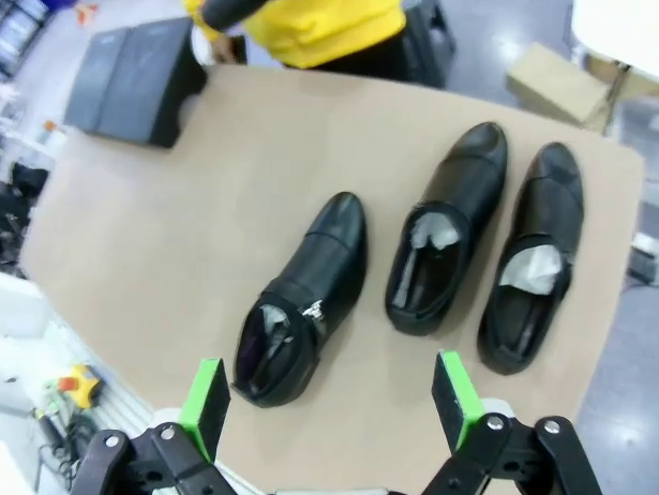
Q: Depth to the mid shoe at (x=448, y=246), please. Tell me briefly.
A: Looks like 38.6cm.
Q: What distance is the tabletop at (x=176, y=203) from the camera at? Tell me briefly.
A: It's 62.2cm away.
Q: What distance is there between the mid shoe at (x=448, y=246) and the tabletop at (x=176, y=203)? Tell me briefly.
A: Roughly 45.3cm.
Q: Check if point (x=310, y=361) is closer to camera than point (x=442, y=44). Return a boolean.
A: True
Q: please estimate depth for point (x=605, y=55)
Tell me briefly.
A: It's roughly 41.9cm from the lens.
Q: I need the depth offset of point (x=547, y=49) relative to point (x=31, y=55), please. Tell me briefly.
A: Approximately -274.2cm.
